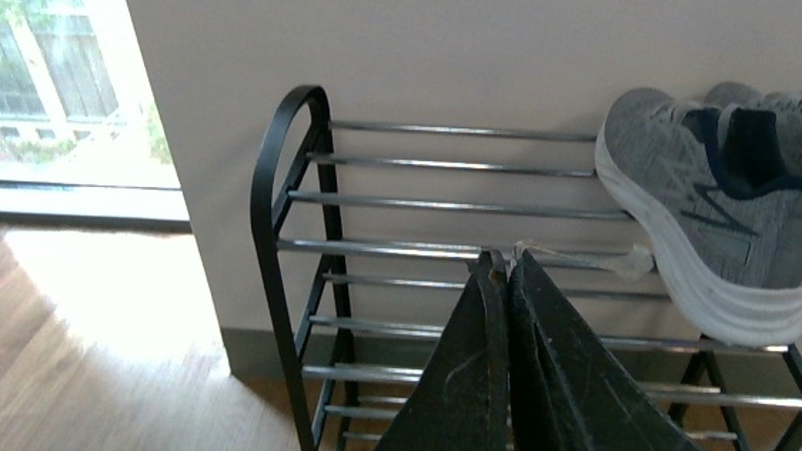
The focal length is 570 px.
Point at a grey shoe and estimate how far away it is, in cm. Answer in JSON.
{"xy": [734, 224], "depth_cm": 32.7}
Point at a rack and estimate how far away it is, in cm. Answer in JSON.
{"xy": [344, 279], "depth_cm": 63.4}
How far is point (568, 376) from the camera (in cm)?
6.8
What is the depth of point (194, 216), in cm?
68.1
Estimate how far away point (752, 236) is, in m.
0.318
